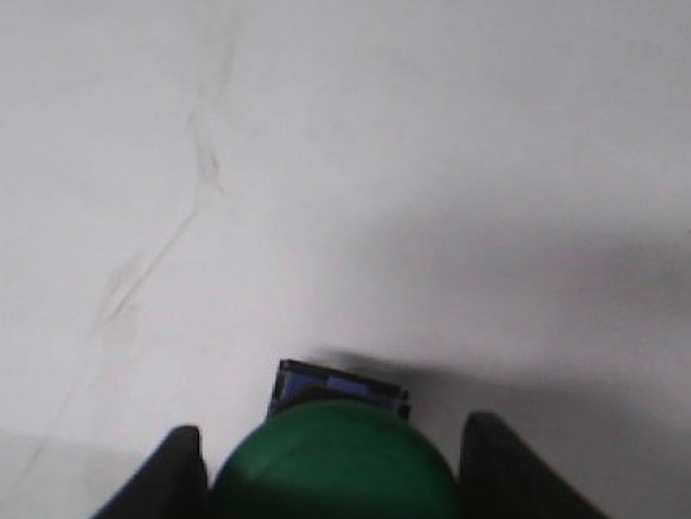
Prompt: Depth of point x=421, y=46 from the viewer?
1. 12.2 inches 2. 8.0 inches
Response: 2. 8.0 inches

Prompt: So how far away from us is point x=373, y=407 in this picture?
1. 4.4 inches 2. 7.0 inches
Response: 1. 4.4 inches

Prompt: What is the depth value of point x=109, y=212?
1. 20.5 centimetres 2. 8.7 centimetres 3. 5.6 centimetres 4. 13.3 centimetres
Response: 1. 20.5 centimetres

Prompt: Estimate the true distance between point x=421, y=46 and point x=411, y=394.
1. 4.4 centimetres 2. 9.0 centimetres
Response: 2. 9.0 centimetres

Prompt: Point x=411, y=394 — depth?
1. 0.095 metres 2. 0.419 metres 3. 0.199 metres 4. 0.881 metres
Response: 3. 0.199 metres

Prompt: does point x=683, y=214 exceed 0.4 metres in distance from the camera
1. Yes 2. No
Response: 2. No

